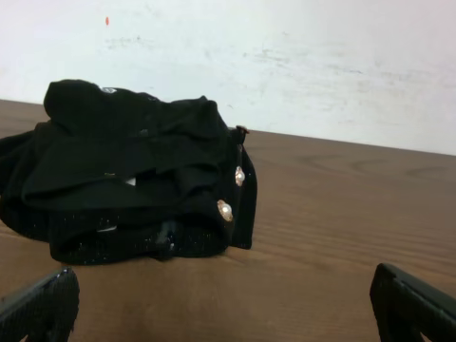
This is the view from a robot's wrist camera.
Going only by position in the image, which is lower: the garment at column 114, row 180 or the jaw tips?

the jaw tips

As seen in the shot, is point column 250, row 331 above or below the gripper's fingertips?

below

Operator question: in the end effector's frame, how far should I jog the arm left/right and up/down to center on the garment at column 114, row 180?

left: 102 mm, then down: 67 mm

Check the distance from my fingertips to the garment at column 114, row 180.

230 mm

